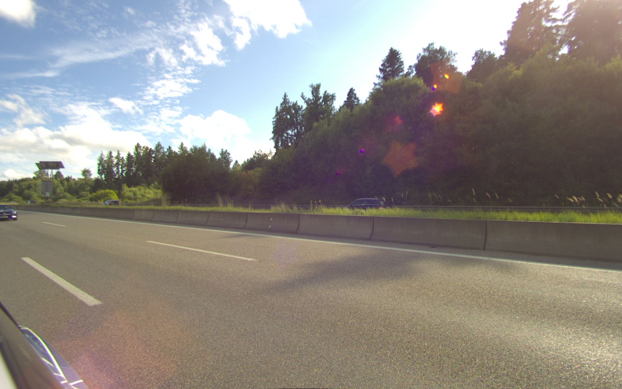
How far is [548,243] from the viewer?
7901 mm

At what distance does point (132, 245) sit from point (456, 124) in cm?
2855

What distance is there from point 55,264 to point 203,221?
10.5 metres

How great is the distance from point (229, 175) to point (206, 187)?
5870mm

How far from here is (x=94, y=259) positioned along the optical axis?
834 centimetres

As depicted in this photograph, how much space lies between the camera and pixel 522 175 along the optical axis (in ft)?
86.1

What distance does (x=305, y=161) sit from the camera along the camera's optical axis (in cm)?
4689

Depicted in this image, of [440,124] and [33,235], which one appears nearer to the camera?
[33,235]

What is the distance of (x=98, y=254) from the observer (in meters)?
9.06

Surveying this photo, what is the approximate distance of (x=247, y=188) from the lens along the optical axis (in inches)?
2100

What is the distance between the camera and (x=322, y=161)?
4041 cm

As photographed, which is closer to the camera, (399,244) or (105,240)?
(399,244)

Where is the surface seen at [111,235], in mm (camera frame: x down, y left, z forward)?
(1789, 8407, 13989)

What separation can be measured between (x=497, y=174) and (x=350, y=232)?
2221 cm

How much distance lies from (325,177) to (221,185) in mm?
23989

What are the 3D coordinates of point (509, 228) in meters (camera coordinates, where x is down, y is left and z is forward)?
(0.88, -5.32, 8.47)

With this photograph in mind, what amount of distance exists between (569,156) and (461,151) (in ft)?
26.2

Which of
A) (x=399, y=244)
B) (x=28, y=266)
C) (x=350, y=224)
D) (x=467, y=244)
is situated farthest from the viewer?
(x=350, y=224)

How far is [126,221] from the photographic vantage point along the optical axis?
77.4 ft

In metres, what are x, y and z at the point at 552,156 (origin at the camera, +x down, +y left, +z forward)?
(-2.76, -18.77, 24.66)

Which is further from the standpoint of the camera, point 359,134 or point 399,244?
point 359,134

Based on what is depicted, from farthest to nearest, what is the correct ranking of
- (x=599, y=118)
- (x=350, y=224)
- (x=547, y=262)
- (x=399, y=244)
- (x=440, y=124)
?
1. (x=440, y=124)
2. (x=599, y=118)
3. (x=350, y=224)
4. (x=399, y=244)
5. (x=547, y=262)

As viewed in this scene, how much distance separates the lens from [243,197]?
176 feet
